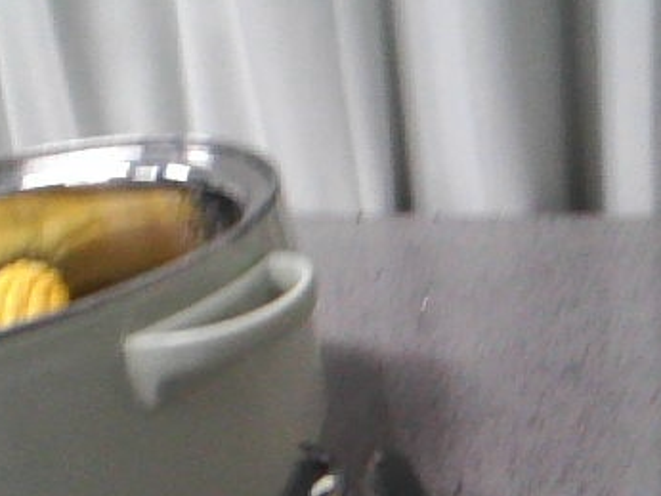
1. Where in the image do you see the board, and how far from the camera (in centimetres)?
Not in the image.
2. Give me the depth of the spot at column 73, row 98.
83.4 cm.
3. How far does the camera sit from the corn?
41.5 cm.
